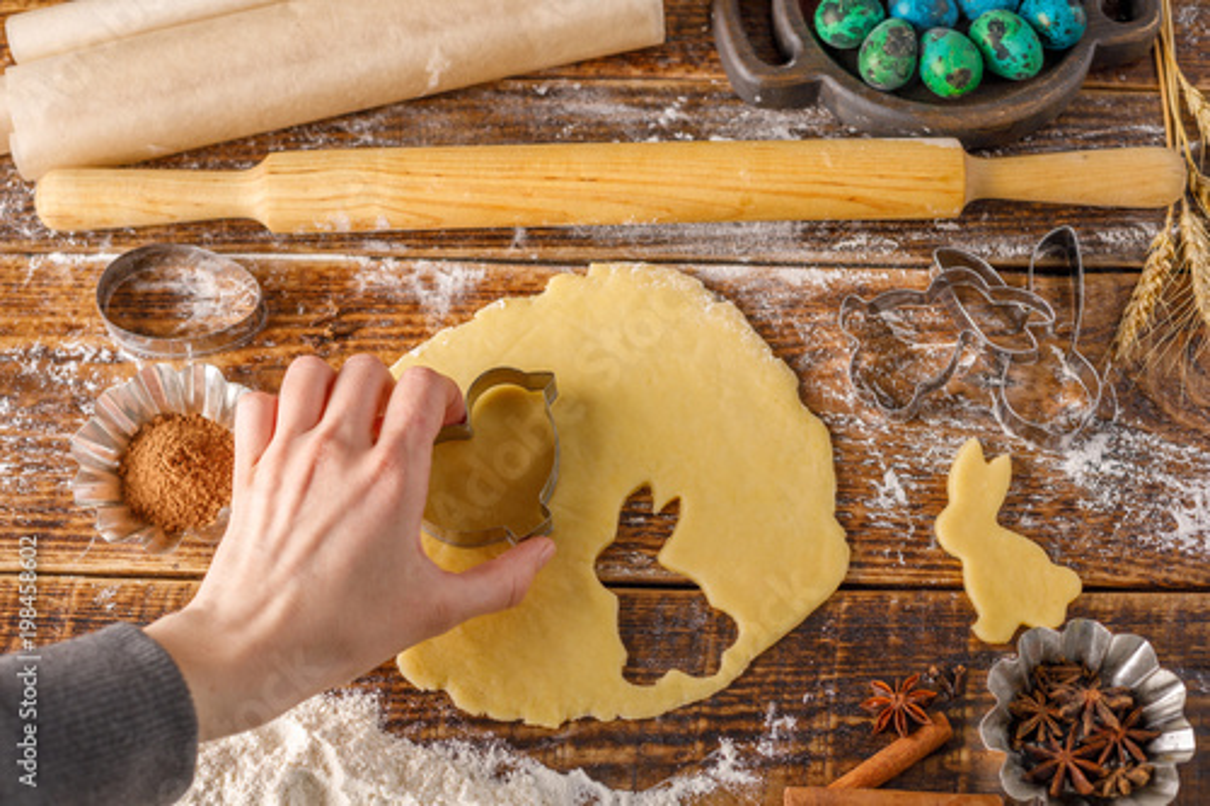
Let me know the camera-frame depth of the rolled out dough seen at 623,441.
64.8 cm.
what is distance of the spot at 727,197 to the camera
67.9 cm.
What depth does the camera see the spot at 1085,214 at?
70.6 cm.
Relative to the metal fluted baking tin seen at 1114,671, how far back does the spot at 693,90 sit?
12.7 cm.
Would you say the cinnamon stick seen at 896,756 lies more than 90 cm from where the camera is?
No.
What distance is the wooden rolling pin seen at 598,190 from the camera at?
67.7 cm.
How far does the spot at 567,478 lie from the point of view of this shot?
64.1 cm.
